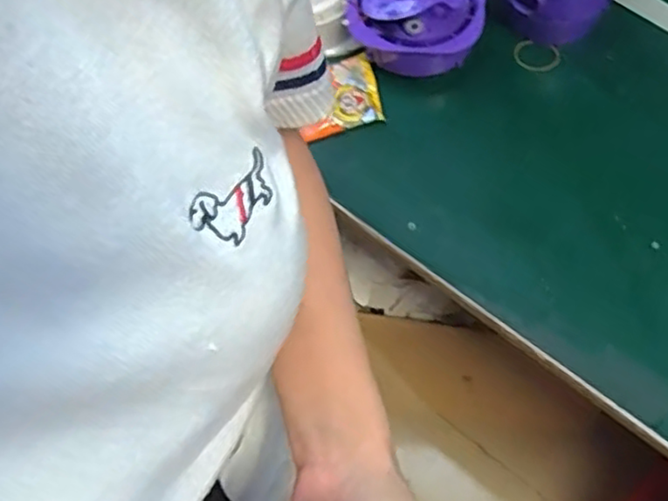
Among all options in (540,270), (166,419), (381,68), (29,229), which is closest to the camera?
(29,229)

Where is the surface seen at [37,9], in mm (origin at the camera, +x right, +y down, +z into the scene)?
(-75, -63, 186)

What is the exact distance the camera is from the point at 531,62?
0.678 metres

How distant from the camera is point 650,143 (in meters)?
0.637

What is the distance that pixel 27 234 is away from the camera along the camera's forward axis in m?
0.199

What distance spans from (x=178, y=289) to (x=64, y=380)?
4.0 cm

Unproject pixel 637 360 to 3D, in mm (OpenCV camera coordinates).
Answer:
(272, 99, 564)

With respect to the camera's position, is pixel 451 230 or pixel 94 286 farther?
pixel 451 230

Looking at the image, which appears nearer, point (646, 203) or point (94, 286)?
point (94, 286)

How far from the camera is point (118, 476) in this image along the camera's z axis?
0.243 meters

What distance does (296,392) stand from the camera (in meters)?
0.372

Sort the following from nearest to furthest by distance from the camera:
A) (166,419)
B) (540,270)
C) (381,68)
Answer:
(166,419) → (540,270) → (381,68)

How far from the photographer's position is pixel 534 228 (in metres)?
0.625

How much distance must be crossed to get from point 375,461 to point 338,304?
3.46 inches

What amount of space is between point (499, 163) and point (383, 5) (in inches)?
7.73

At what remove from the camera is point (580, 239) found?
0.615 m

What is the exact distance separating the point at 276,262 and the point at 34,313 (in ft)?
0.269

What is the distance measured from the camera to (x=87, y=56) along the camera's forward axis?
19.8cm

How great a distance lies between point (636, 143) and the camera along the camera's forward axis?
2.101ft

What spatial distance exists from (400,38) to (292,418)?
0.418 meters

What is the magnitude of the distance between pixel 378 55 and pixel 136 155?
0.506 m

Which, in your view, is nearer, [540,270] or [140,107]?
[140,107]

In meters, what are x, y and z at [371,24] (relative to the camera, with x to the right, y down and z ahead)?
(0.038, -0.226, 0.649)
